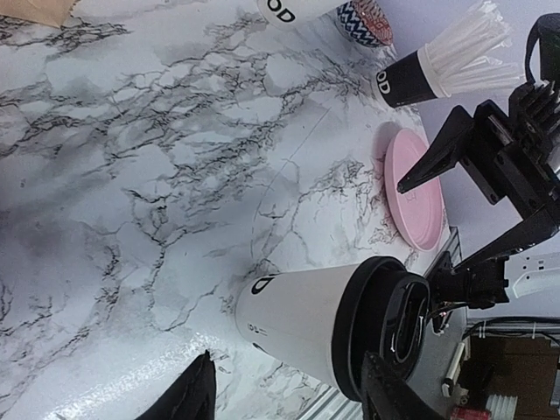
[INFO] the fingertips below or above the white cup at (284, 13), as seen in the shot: Below.
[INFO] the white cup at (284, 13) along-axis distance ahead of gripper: 0.28 metres.
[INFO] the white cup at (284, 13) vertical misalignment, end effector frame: Up by 0.18 metres.
